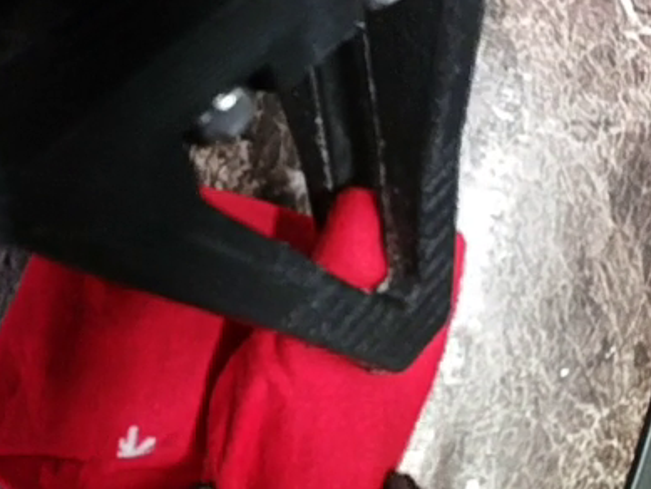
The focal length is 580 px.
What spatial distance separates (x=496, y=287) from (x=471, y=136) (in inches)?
1.35

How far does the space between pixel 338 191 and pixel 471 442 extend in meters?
0.068

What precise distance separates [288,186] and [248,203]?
1.1cm

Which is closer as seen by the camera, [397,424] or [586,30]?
[397,424]

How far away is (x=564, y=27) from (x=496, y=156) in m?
0.043

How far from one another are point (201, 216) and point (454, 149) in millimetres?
39

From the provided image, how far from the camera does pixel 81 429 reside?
0.303 feet

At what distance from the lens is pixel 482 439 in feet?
0.393

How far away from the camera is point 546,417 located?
0.122 meters

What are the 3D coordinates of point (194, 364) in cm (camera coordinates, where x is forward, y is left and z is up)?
(9.8, 2.3, -2.1)

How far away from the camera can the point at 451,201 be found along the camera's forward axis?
8.1 centimetres

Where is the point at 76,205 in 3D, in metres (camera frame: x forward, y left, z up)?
(0.037, 0.017, 0.003)

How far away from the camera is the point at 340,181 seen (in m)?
0.088

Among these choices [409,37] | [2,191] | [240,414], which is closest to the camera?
[2,191]

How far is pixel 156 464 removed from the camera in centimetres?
9.6

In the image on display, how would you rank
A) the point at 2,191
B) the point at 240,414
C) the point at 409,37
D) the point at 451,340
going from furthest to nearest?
the point at 451,340, the point at 240,414, the point at 409,37, the point at 2,191

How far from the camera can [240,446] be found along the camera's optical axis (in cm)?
8.4

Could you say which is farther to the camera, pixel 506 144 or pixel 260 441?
pixel 506 144

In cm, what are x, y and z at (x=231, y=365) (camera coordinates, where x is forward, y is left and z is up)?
(9.0, 1.5, -1.9)

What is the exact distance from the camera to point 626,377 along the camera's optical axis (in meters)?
0.125

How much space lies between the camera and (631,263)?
12.8cm

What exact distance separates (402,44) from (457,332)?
0.075 meters

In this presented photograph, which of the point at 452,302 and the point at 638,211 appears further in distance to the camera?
the point at 638,211
